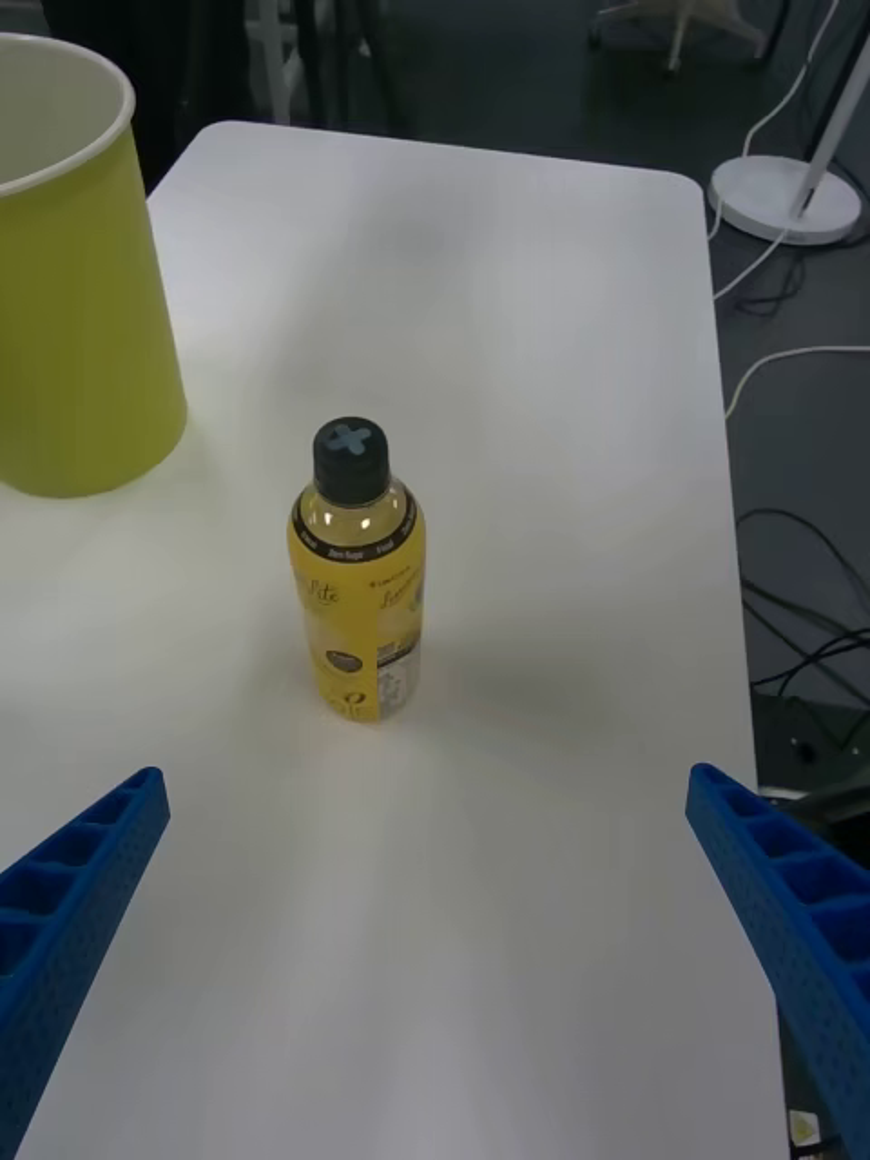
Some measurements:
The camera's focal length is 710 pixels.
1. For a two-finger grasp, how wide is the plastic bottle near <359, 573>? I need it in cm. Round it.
6 centimeters
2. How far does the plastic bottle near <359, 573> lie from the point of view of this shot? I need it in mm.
306 millimeters
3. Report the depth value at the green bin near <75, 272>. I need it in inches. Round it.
16 inches
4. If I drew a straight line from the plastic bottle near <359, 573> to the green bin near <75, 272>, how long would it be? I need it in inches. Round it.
10 inches
